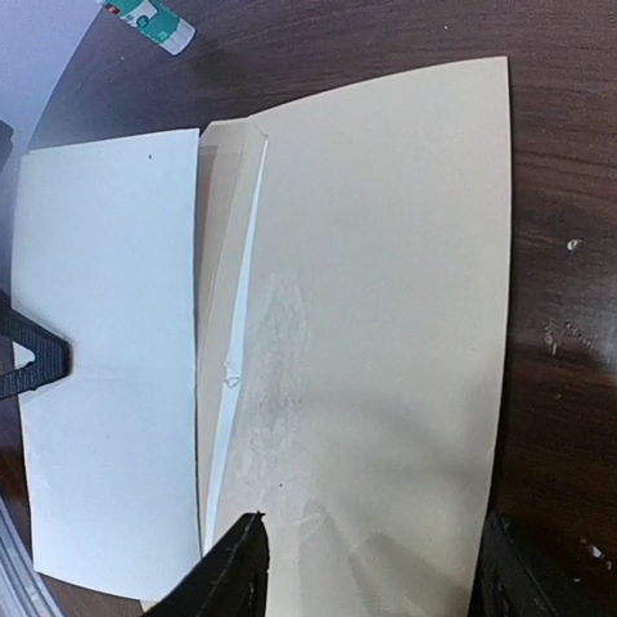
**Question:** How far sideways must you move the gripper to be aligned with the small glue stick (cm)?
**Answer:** left by 13.7

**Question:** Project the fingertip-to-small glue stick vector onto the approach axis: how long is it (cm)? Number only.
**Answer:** 19.8

